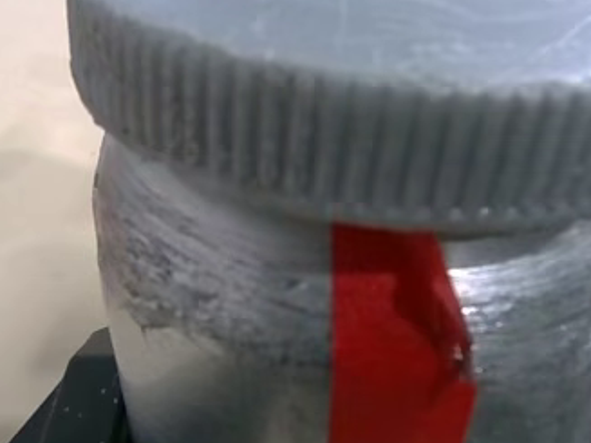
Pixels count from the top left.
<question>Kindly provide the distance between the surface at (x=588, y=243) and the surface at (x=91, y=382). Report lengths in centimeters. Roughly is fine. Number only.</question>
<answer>5</answer>
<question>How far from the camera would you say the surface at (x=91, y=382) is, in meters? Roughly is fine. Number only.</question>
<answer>0.07</answer>
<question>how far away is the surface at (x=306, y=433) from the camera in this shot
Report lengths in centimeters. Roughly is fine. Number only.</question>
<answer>5</answer>
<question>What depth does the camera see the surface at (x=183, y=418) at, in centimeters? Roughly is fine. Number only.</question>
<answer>6</answer>
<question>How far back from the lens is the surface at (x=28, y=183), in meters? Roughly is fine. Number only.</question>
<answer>0.38</answer>
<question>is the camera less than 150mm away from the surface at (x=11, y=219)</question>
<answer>No</answer>
